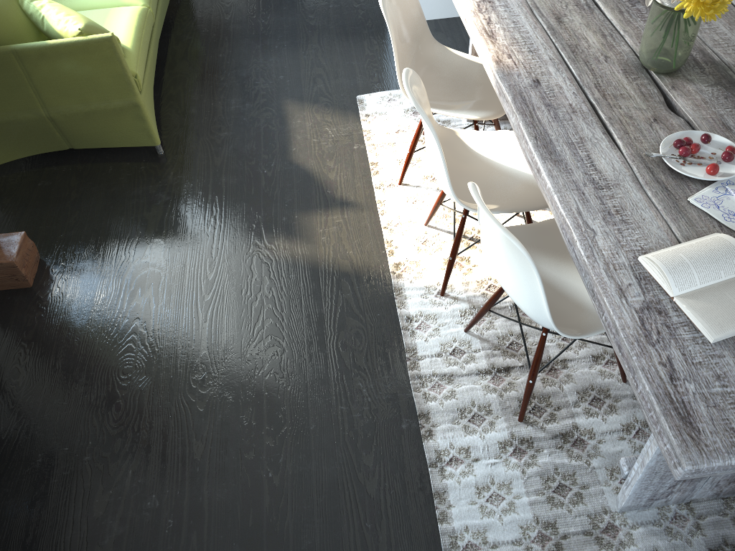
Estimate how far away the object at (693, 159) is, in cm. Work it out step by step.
Opposite edges: (665, 156), (720, 162)
Physical span ≈ 14.2 cm
Span in the image = √((720 - 665)² + (162 - 156)²) = 55 px
Focal length ≈ 640 px
Depth = focal length × physical span / span in the image = 640 × 14.2 / 55 = 165.2 cm
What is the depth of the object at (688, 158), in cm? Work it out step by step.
Opposite edges: (646, 155), (721, 161)
Physical span ≈ 19.0 cm
Span in the image = √((721 - 646)² + (161 - 155)²) = 75 px
Depth = focal length × physical span / span in the image = 640 × 19.0 / 75 = 162.1 cm
